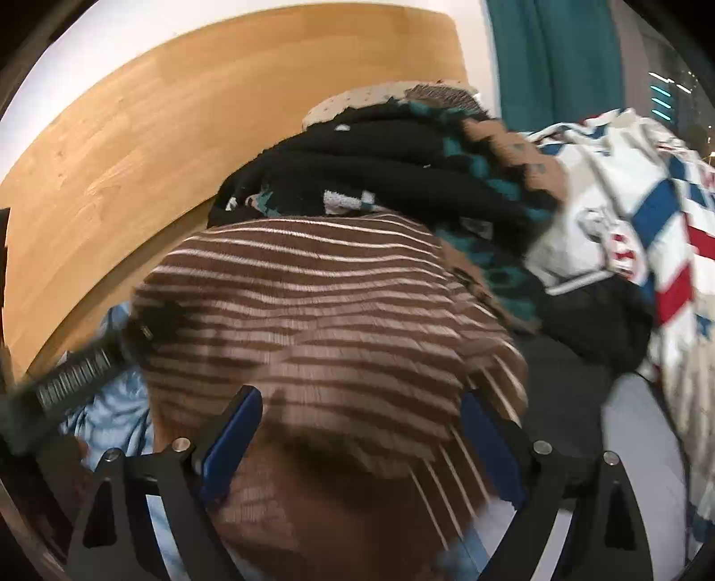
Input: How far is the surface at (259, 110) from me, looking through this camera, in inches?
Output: 15.1 inches
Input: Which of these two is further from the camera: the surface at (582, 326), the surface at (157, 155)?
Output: the surface at (157, 155)
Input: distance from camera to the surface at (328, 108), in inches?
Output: 13.9 inches
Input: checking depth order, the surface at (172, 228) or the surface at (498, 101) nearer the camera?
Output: the surface at (172, 228)
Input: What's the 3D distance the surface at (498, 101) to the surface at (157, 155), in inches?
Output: 33.9 inches
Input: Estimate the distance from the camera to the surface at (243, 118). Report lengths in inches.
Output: 14.9 inches
